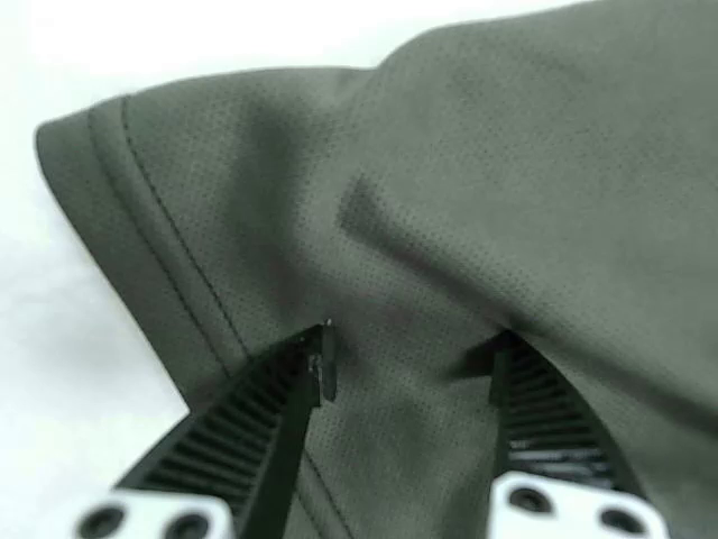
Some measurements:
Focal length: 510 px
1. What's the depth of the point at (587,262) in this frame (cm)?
I'd say 11.9 cm.
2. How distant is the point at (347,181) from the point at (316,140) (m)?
0.011 m
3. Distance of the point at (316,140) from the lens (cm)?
Around 10.5 cm.
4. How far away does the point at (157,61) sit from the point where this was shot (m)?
Looks like 0.106 m.
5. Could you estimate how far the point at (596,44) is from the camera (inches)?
I'd estimate 4.4 in.
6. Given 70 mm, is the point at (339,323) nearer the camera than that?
No.
